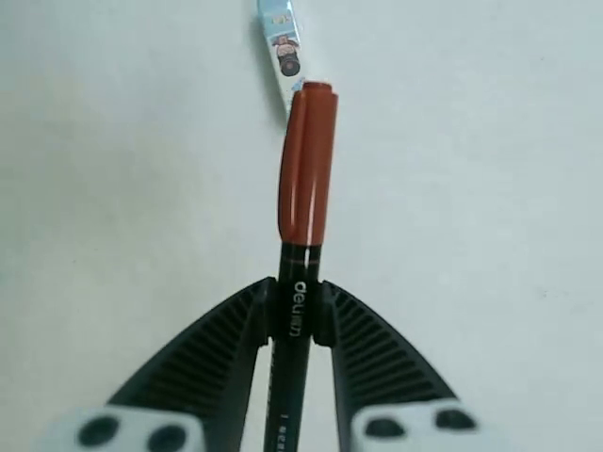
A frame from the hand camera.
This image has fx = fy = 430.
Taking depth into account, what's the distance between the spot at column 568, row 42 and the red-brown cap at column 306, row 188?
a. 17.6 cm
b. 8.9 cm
a. 17.6 cm
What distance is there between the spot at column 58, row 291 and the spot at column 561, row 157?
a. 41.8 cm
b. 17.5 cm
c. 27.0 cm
c. 27.0 cm
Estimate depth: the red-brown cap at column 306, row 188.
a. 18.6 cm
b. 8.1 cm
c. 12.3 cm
c. 12.3 cm
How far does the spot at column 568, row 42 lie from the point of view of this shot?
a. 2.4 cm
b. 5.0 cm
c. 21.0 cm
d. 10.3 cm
c. 21.0 cm
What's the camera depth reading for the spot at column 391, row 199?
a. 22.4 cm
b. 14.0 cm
a. 22.4 cm
